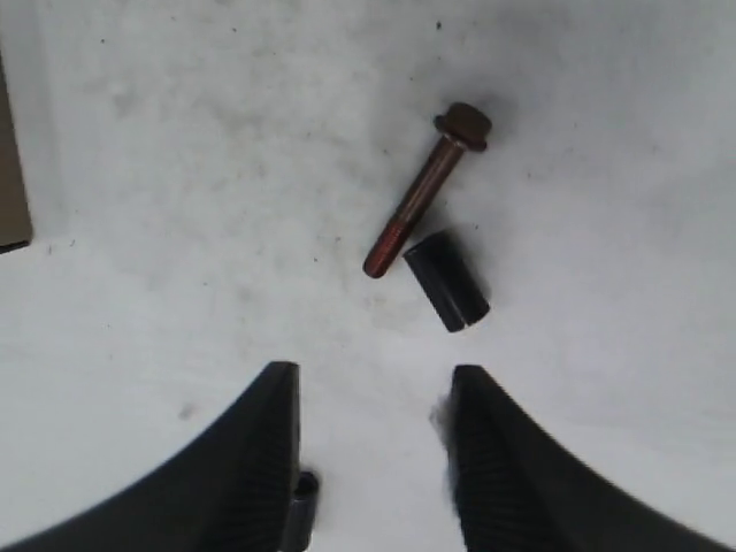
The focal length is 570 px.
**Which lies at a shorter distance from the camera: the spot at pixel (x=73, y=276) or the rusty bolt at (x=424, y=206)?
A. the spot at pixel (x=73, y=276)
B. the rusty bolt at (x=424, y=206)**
B

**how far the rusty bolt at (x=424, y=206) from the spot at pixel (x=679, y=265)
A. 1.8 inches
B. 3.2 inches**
B

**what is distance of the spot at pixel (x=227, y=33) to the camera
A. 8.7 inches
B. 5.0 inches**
A

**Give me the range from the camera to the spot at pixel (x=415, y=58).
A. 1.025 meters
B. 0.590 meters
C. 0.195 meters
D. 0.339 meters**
C

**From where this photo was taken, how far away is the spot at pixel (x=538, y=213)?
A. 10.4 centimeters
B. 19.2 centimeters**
B

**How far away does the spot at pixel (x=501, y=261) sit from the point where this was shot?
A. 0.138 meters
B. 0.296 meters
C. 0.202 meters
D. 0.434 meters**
C

